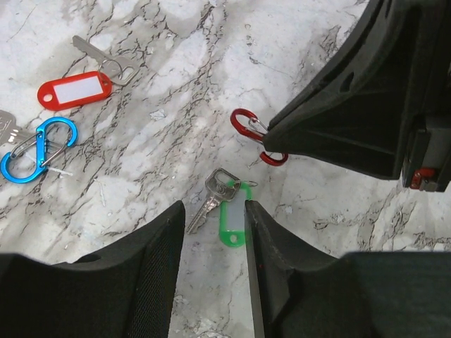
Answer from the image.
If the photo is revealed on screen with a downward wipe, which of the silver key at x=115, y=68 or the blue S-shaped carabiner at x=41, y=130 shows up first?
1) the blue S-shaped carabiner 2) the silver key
2) the silver key
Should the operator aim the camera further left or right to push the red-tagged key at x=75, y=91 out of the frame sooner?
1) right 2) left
1) right
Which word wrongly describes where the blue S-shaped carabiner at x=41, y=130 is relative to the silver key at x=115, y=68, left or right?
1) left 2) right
2) right
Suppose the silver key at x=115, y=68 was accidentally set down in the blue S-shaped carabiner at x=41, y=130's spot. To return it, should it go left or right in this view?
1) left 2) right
2) right
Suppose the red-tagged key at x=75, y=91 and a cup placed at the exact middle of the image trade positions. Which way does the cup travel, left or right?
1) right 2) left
2) left
